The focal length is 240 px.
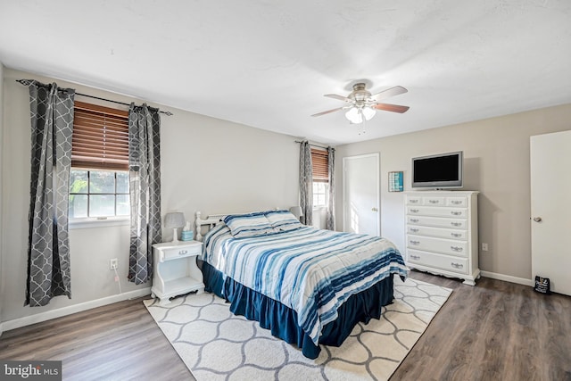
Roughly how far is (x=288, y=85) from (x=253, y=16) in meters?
1.05

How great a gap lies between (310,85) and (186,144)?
195cm

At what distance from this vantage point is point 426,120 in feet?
12.8

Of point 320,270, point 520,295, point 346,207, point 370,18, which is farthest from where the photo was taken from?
point 346,207

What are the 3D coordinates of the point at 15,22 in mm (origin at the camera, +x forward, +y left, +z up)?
(1698, 1899, 1180)

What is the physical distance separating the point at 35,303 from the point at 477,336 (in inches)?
166

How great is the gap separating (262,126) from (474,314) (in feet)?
12.7

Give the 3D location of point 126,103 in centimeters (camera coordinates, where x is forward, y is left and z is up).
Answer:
(297, 196, 106)

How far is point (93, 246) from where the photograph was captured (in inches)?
108

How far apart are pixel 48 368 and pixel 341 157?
5.46 m

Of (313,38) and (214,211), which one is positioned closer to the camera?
(313,38)

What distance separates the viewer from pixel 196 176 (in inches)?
140

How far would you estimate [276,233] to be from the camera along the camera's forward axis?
3.53 m

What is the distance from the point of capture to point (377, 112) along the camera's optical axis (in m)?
3.53

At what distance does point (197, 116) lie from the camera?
3.59 m

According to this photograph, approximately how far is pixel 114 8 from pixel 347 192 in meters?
5.01

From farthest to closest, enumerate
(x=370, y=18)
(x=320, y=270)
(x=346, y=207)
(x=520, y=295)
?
(x=346, y=207) > (x=520, y=295) > (x=320, y=270) > (x=370, y=18)

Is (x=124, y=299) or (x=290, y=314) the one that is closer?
(x=290, y=314)

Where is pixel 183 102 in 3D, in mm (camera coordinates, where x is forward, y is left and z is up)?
(3166, 1340, 1159)

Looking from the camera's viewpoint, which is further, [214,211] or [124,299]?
[214,211]

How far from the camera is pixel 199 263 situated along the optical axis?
340cm

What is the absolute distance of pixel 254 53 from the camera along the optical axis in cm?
206

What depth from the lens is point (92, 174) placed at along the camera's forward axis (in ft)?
9.25
